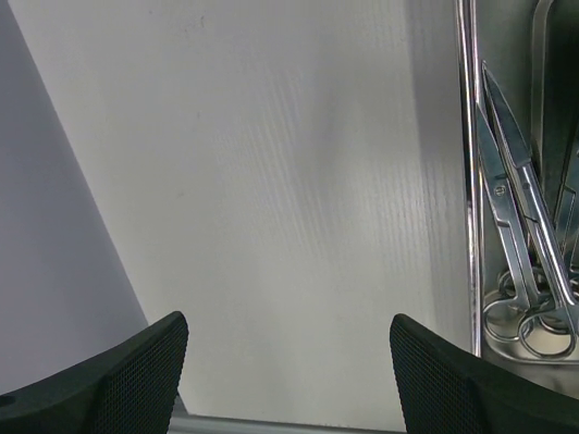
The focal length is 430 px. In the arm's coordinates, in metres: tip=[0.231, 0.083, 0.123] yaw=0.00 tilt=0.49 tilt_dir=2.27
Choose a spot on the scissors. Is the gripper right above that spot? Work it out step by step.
Scissors: pixel (561, 307)
Where the gripper would land: (354, 210)
Gap right in the image ≈ 0.115 m
Gap up in the image ≈ -0.036 m
Image right, in the arm's axes = (cos(yaw), sin(yaw)) = (cos(0.00), sin(0.00)) = (1.000, 0.000)
Image up, in the arm's axes = (-sin(yaw), cos(yaw)) = (0.000, 1.000)
Move = gap right × image right + gap up × image up = 0.115 × (1.000, 0.000) + (-0.036) × (0.000, 1.000) = (0.115, -0.036) m
New position = tip + move = (0.231, 0.083) + (0.115, -0.036) = (0.346, 0.047) m
Length of the move = √(0.115² + (-0.036)²) = 0.121 m
Lined up (within 0.02 m)? 0.121 ≥ 0.02, so no
